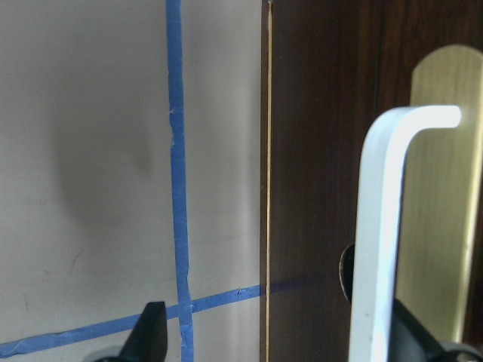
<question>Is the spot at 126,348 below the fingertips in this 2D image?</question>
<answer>yes</answer>
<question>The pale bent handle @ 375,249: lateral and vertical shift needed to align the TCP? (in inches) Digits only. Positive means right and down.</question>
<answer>1.3, -1.6</answer>
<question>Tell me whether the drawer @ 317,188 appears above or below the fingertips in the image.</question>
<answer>above</answer>
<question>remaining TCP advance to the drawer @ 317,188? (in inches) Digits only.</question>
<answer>2.1</answer>
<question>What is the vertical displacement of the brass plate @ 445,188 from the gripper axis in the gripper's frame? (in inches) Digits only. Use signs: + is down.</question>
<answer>-2.3</answer>
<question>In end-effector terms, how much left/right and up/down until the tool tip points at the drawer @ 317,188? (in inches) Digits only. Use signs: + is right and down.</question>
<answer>1.2, -1.9</answer>
